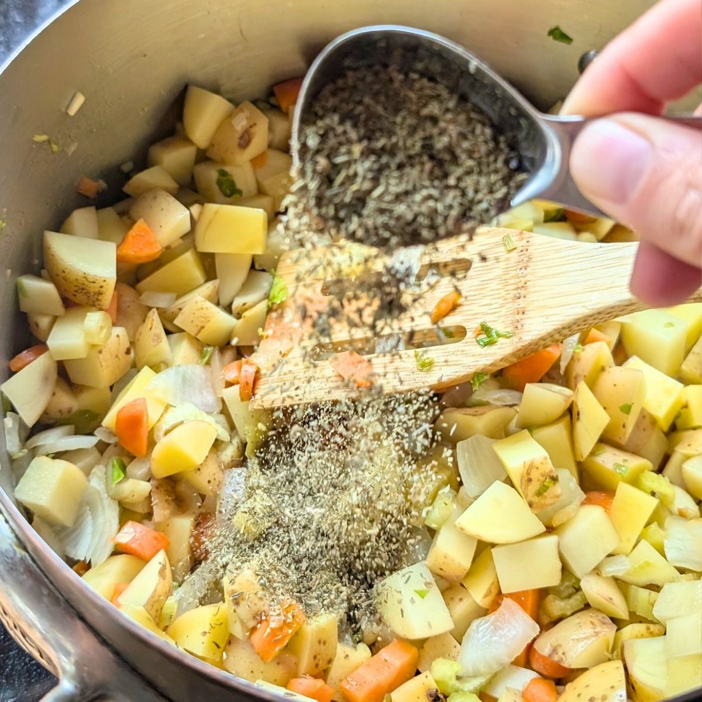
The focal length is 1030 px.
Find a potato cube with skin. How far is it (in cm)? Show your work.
Pixel: (529, 470)
Edges: (509, 437), (550, 505)
Span in the image = sqrt((550 - 509)^2 + (505 - 437)^2) = 79 px
Physical span ≈ 2.1 cm
Depth = focal length * physical span / span in the image = 1030 * 2.1 / 79 = 27.4 cm
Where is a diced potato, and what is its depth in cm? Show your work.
Pixel: (499, 516)
Edges: (461, 515), (538, 519)
Span in the image = sqrt((538 - 461)^2 + (519 - 515)^2) = 77 px
Physical span ≈ 2.0 cm
Depth = focal length * physical span / span in the image = 1030 * 2.0 / 77 = 26.8 cm
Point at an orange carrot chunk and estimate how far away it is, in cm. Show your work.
Pixel: (276, 630)
Edges: (257, 653), (299, 605)
Span in the image = sqrt((299 - 257)^2 + (653 - 605)^2) = 64 px
Physical span ≈ 1.6 cm
Depth = focal length * physical span / span in the image = 1030 * 1.6 / 64 = 25.8 cm
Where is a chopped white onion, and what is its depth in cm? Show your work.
Pixel: (496, 639)
Edges: (461, 670), (526, 613)
Span in the image = sqrt((526 - 461)^2 + (670 - 613)^2) = 86 px
Physical span ≈ 2.2 cm
Depth = focal length * physical span / span in the image = 1030 * 2.2 / 86 = 26.3 cm
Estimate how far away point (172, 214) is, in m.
0.300
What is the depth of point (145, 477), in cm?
28.6
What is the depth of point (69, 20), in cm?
26.7
